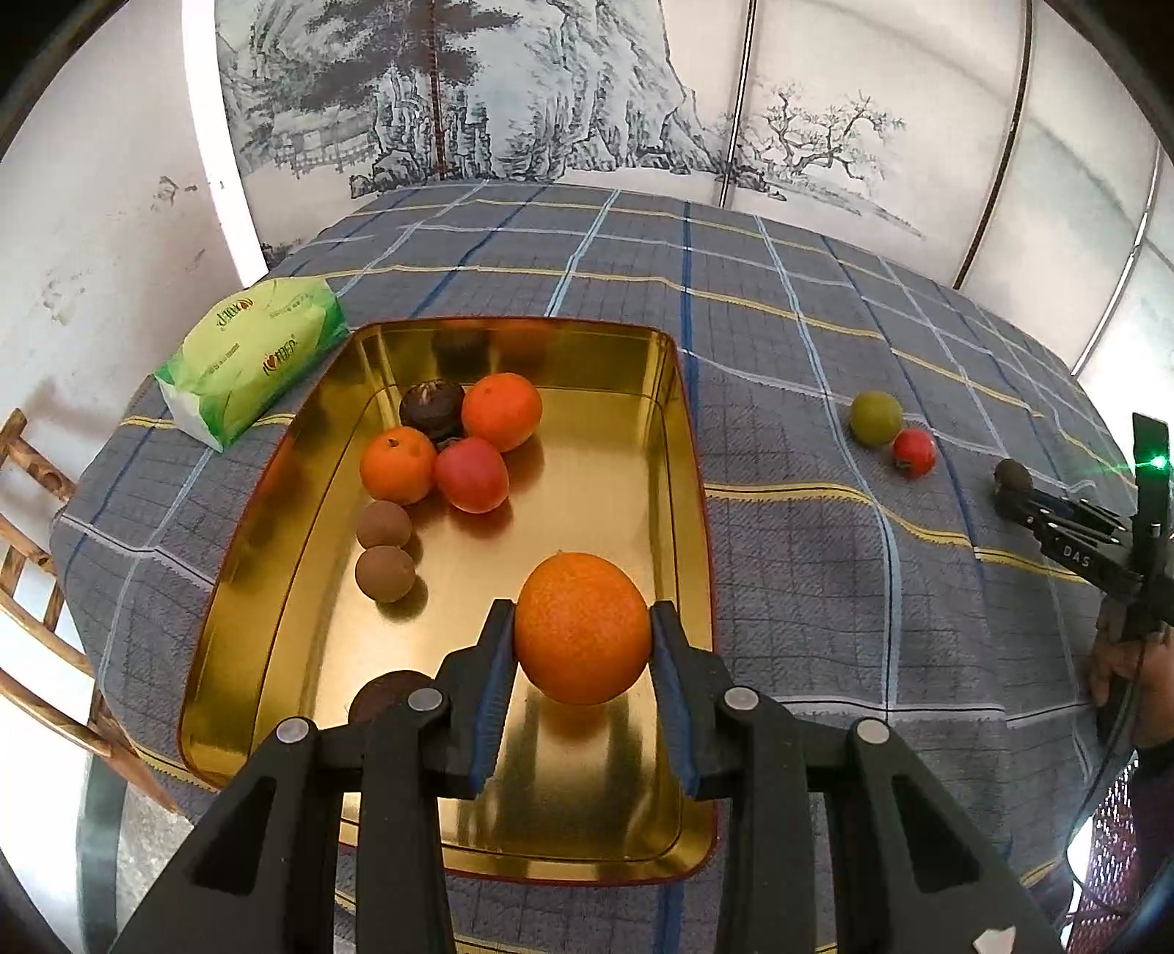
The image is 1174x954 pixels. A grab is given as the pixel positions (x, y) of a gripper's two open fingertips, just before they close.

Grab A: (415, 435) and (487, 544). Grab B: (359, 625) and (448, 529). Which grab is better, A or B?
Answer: B

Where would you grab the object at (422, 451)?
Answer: [[346, 528], [518, 467]]

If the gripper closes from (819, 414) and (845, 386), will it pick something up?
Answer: No

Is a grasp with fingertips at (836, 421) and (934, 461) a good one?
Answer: Yes

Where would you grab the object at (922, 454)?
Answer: [[835, 409], [937, 474]]

